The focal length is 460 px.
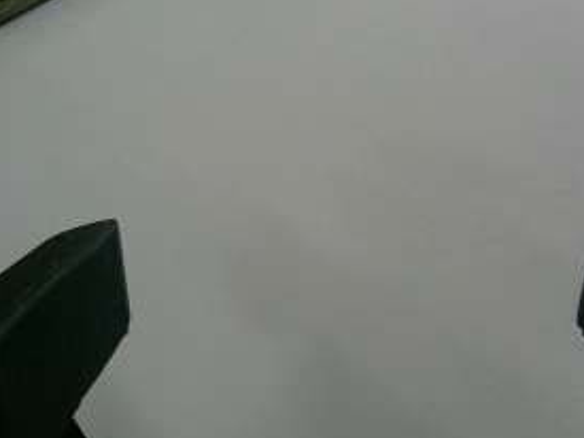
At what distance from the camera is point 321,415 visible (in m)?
0.17

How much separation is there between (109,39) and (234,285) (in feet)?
0.73

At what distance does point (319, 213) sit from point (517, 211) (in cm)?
9.0

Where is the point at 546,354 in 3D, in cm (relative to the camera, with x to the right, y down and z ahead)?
(9.6, 5.1, 17.0)

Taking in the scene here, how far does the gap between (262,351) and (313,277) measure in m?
0.04

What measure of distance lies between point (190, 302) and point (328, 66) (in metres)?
0.16

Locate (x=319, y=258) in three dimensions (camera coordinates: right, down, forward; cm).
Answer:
(1.3, 1.8, 20.8)

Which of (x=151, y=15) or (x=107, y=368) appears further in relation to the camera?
(x=151, y=15)

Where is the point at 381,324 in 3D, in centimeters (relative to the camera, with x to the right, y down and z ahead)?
(3.6, 4.3, 18.7)

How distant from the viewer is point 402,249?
0.667 feet

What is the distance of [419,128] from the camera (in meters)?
0.24

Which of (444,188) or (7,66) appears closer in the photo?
(444,188)

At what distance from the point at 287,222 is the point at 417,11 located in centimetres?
17.3

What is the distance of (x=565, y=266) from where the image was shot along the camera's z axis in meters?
0.19

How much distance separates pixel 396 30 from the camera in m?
0.28

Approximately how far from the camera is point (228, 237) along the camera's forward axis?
22.3cm

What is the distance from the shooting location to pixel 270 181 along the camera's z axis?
236mm

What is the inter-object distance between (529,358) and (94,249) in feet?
0.52

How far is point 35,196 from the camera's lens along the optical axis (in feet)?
0.84

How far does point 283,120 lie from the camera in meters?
0.26

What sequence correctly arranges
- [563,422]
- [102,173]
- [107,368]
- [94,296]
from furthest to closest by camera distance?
[102,173]
[107,368]
[563,422]
[94,296]

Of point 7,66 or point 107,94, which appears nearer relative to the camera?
point 107,94

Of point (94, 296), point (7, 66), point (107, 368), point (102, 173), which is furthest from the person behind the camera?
point (7, 66)
